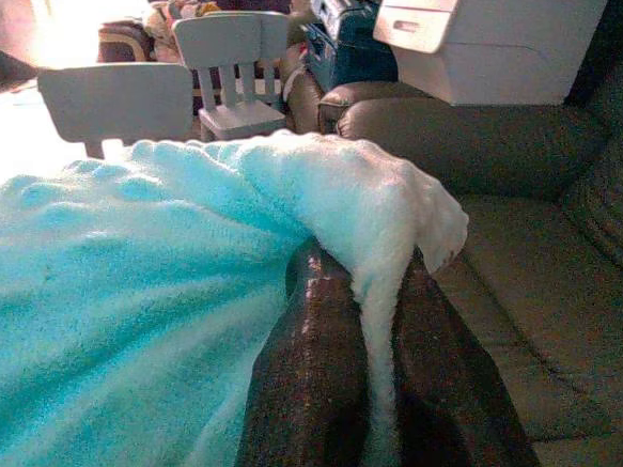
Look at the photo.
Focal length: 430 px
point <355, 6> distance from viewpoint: 124.7 cm
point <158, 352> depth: 8.7 cm
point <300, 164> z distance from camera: 10.1 cm
